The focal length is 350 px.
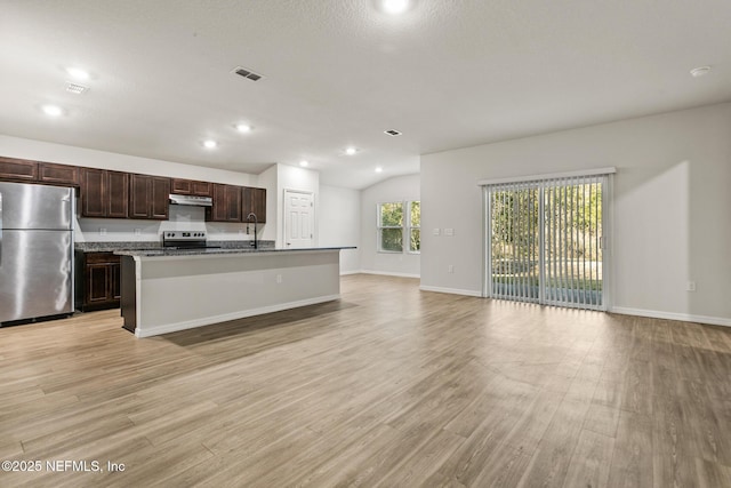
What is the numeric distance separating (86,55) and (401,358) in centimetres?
383

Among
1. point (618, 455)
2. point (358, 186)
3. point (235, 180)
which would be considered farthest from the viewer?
point (358, 186)

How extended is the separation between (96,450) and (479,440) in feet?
6.47

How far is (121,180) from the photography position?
565 centimetres

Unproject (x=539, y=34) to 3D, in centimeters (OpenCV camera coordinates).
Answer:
(141, -169, 281)

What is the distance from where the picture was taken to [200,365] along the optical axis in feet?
9.60

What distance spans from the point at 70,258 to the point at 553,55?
6.27 metres

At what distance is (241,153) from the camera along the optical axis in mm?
6406

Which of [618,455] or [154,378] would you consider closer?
[618,455]

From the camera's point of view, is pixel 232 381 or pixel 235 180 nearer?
pixel 232 381

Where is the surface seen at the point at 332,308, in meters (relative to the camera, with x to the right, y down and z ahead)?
(-0.49, 0.97, 5.25)

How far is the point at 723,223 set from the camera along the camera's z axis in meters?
4.25

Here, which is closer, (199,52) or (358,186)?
(199,52)

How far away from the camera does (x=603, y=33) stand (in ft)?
9.17

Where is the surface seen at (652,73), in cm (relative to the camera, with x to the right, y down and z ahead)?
(288, -171, 349)

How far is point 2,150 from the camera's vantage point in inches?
193

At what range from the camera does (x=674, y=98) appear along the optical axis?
13.6ft

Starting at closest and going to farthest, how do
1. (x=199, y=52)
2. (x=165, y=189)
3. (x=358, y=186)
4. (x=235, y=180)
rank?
(x=199, y=52) → (x=165, y=189) → (x=235, y=180) → (x=358, y=186)

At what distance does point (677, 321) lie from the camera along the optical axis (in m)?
4.44

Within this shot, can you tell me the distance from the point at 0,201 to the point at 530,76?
6281 millimetres

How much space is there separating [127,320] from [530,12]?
16.4 feet

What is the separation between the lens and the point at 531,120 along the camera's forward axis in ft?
16.0

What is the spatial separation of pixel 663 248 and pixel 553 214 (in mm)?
1399
